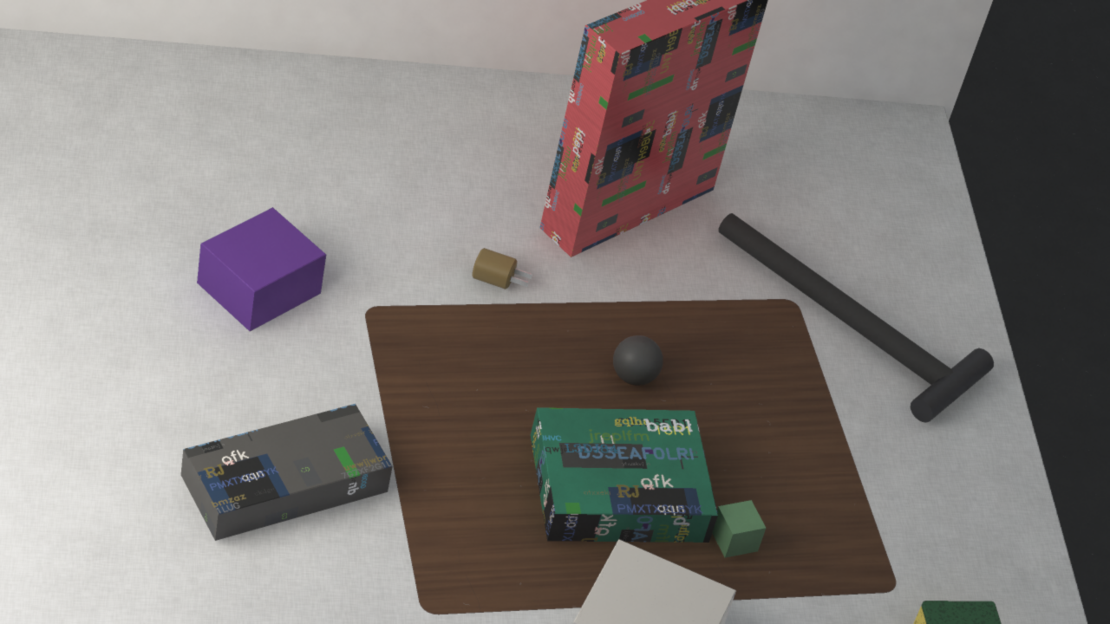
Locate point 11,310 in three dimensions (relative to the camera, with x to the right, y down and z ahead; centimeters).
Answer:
(-51.8, -0.1, 239.9)

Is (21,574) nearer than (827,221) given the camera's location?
Yes

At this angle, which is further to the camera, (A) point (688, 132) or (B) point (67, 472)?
(A) point (688, 132)

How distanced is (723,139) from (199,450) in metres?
0.69

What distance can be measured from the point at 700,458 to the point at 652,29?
0.42 m

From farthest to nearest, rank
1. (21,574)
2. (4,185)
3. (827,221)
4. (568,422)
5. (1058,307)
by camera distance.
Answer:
(1058,307) → (827,221) → (4,185) → (568,422) → (21,574)

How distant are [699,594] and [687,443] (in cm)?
19.1

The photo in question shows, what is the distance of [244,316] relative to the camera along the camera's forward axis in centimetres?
242.5

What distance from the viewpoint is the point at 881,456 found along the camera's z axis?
245.7 cm

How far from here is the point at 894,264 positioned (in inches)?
104.64

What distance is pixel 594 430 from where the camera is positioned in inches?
92.92

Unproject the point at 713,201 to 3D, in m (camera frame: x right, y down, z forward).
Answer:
(0.169, -0.118, 2.681)

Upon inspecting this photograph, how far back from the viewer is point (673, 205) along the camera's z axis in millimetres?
2655

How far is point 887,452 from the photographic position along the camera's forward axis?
246.1 cm

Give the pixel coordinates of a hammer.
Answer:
(866, 323)

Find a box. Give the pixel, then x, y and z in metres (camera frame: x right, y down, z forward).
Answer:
(285,471), at (-0.243, 0.143, 2.266)

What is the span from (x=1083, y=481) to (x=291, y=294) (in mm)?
1481

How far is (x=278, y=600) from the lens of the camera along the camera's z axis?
7.249 feet

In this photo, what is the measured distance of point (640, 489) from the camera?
2318 mm
